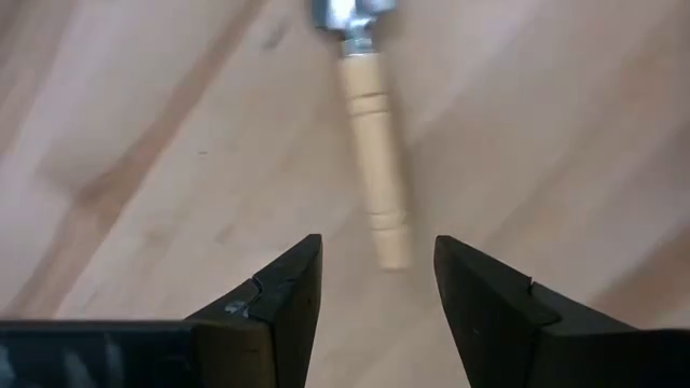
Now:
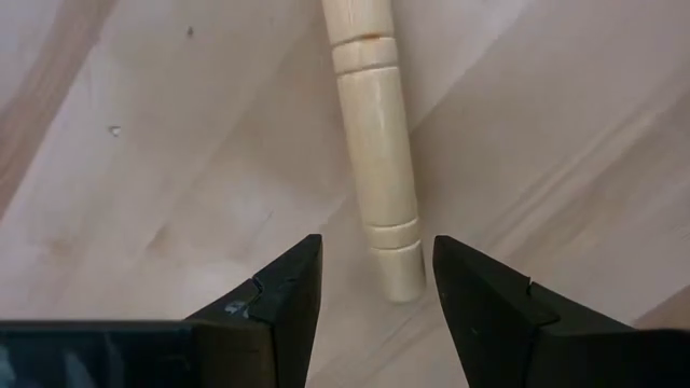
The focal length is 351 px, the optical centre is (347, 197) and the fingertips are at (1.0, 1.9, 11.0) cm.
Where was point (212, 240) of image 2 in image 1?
[263, 233]
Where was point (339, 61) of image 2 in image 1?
[351, 109]
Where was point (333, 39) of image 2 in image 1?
[347, 95]
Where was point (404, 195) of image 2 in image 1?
[396, 193]
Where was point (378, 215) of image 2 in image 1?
[375, 207]
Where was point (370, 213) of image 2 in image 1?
[373, 206]
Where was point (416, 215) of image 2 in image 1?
[404, 208]
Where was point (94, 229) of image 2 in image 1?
[181, 224]
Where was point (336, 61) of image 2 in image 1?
[349, 109]
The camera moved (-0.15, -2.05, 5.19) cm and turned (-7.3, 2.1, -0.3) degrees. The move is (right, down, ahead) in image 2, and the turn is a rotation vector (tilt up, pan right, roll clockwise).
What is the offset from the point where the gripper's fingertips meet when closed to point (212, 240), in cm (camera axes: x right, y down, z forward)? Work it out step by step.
Same point in image 1: (263, 233)
Lens distortion: small
With the camera's turn undone = (263, 233) rotated by (7.3, -2.1, 0.3) degrees = (250, 188)
Shift in y = 188 - 240 = -52 px
Pixels from centre = 188 - 197 = -9 px
Depth = (focal length * move down - pixels from centre * move ahead) / shift = (351 * (-2.05) - (-9) * 5.19) / (-52) = (-719.55 - (-46.71)) / (-52) = -672.84 / (-52) = 12.9 cm
Right of the camera = (x - centre x) * depth / focal length = (212 - 347) * 12.9 / 351 = -5.0 cm
Down from the camera = (y - centre y) * depth / focal length = (240 - 197) * 12.9 / 351 = 1.6 cm
From the fingertips = (right, down, depth) - fingertips = (-5.0, 1.6, 12.9) - (1.0, 1.9, 11.0) = (-6.0, -0.3, 1.9) cm
Would the fingertips close on that exact spot? no
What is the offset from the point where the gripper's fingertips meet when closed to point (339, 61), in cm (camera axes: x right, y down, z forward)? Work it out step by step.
Same point in image 1: (351, 109)
Lens distortion: small
With the camera's turn undone = (351, 109) rotated by (7.3, -2.1, 0.3) degrees = (339, 60)
Shift in y = 60 - 61 = -1 px, too small to triangulate
Estimated depth ≈ 9.2 cm
Right of the camera = (x - centre x) * depth / focal length = (339 - 347) * 9.2 / 351 = -0.2 cm
Down from the camera = (y - centre y) * depth / focal length = (61 - 197) * 9.2 / 351 = -3.6 cm
From the fingertips = (right, down, depth) - fingertips = (-0.2, -3.6, 9.2) - (1.0, 1.9, 11.0) = (-1.2, -5.5, -1.8) cm
Would the fingertips close on that exact spot? no
